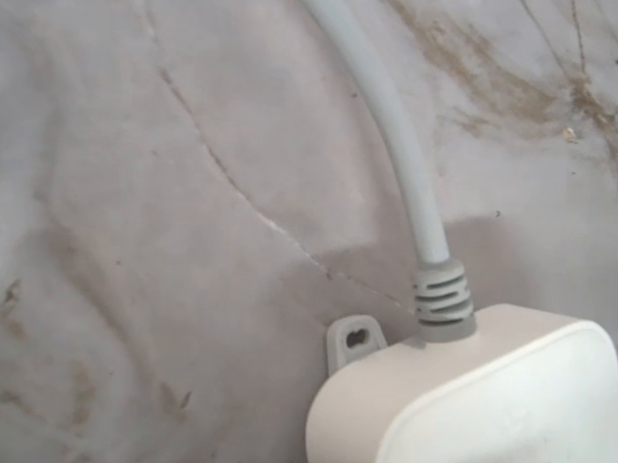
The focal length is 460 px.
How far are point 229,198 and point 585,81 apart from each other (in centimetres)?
12.9

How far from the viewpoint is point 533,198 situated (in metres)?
0.142

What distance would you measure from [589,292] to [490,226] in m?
0.048

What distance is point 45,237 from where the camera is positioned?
0.084m

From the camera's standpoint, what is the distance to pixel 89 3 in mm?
90

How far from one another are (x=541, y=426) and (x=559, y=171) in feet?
0.279

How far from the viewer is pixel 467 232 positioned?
0.421 ft

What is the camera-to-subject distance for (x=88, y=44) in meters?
0.089

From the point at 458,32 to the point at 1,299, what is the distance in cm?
12.7

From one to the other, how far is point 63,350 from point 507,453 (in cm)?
8.6

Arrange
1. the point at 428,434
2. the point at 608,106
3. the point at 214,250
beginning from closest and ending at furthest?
the point at 428,434, the point at 214,250, the point at 608,106

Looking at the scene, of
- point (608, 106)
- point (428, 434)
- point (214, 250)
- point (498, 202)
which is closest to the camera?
point (428, 434)

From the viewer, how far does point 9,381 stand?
80 millimetres

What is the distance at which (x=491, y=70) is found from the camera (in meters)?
0.137

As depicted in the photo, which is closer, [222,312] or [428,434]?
[428,434]

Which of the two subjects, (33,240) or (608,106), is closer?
(33,240)

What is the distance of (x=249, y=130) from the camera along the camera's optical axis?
0.335ft

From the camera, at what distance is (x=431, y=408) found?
78 millimetres

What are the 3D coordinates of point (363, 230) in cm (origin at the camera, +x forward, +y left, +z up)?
(11.3, -1.3, 0.0)

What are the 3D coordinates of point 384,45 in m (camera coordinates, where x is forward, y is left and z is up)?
(0.120, -0.019, 0.044)

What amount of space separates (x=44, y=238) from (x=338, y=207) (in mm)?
62

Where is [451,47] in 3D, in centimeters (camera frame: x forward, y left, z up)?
(13.0, -3.9, 4.7)

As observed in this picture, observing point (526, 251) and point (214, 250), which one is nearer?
point (214, 250)
